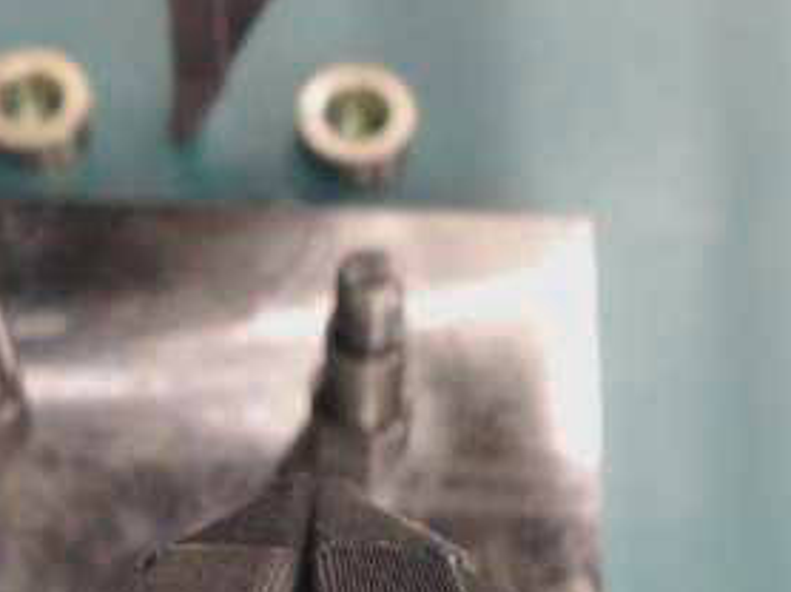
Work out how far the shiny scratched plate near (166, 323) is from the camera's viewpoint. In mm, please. 345 mm.
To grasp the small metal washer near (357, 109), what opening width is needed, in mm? 25 mm.
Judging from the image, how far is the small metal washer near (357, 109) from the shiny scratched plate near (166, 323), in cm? 7.7 cm.
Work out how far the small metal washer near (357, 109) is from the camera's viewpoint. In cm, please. 39.2 cm.
